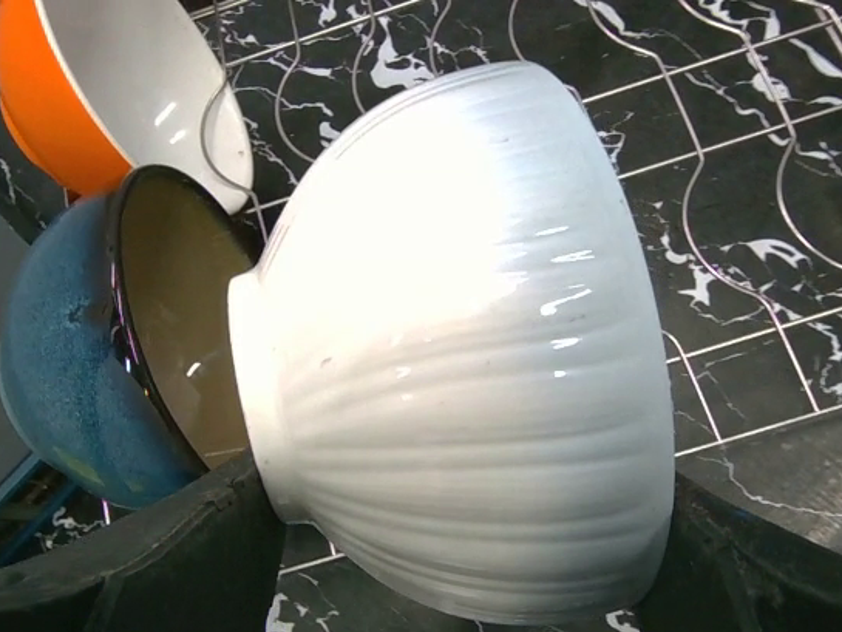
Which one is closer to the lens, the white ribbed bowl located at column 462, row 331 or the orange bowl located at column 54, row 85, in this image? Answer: The white ribbed bowl
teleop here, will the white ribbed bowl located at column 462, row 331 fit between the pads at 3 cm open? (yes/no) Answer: No
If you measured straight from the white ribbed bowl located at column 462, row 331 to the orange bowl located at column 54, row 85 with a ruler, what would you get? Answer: Approx. 20.7 cm
